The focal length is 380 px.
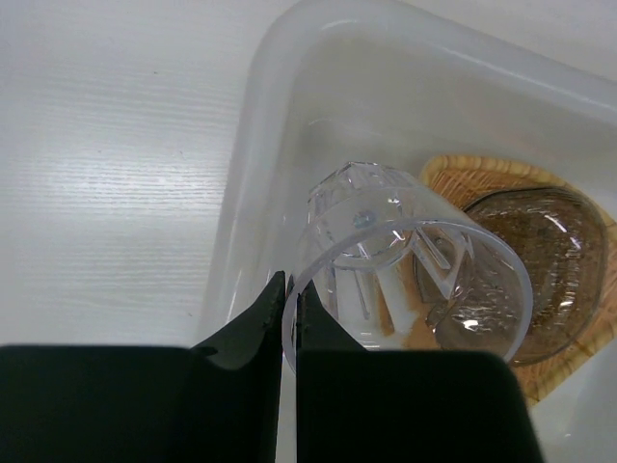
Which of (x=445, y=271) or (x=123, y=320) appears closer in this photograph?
(x=445, y=271)

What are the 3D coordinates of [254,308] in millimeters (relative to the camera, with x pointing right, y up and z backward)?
(-15, -20, -104)

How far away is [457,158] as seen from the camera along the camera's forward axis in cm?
26.9

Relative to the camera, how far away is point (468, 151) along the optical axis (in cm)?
29.0

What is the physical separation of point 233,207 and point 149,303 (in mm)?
99

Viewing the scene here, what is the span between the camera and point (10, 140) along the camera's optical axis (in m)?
0.256

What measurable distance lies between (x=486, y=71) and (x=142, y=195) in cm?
25.3

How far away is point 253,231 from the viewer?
0.292 metres

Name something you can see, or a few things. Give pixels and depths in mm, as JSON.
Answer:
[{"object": "bin", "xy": [258, 116], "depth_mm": 275}, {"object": "cup", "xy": [405, 261], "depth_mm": 236}]

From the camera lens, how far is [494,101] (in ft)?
0.861

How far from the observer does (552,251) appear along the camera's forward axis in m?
0.302

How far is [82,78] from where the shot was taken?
255 mm

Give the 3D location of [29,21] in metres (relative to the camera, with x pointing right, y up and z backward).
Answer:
(-0.182, 0.139, -0.244)

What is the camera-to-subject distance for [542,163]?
0.965 ft

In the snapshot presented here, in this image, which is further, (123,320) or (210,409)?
(123,320)

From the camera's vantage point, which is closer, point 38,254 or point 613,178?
point 38,254

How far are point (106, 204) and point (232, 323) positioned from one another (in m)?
0.225

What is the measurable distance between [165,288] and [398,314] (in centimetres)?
17.6
